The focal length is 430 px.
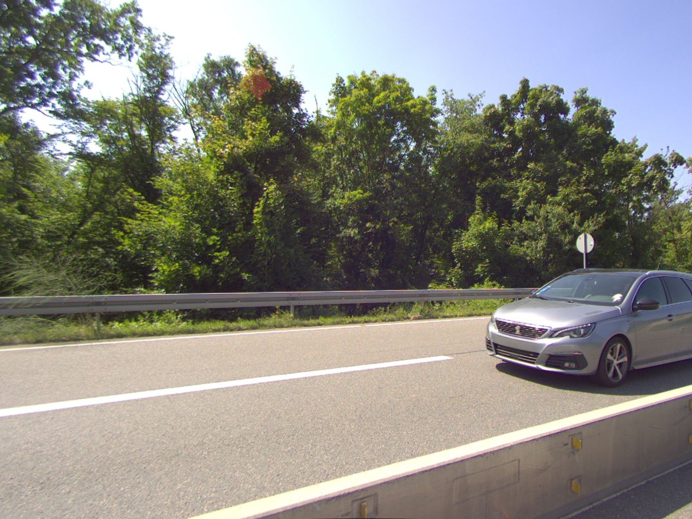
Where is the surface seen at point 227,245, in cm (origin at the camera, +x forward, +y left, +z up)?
(1351, 369, 41)

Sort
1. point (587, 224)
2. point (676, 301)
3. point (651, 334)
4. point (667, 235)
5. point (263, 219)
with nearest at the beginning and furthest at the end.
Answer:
point (651, 334) < point (676, 301) < point (263, 219) < point (587, 224) < point (667, 235)

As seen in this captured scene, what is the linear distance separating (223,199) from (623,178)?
18.8 m

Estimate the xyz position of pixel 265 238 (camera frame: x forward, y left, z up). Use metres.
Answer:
(14.50, 2.69, 0.69)

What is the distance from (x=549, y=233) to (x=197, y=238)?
1609 centimetres

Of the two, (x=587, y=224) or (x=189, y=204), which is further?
(x=587, y=224)

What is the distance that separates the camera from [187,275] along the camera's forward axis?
1339cm

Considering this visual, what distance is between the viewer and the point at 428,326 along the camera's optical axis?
9626mm

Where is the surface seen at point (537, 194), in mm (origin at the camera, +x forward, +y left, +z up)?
(22170, -10170, 3333)

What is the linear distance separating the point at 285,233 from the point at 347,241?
1141 centimetres

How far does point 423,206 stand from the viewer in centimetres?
2859

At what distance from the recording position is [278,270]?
14552 millimetres

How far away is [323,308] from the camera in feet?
44.8

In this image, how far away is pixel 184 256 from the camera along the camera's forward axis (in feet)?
45.2

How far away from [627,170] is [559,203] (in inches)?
147

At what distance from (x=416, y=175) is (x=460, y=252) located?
7.00 m

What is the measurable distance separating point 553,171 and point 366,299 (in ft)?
52.9

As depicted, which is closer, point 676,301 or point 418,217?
point 676,301

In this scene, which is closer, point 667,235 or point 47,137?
point 47,137

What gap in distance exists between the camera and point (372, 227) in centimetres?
2554

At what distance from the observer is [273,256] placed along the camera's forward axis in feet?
47.6

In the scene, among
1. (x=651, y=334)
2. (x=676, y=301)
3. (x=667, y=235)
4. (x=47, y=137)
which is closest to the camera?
(x=651, y=334)

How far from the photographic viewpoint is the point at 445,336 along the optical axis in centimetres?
852
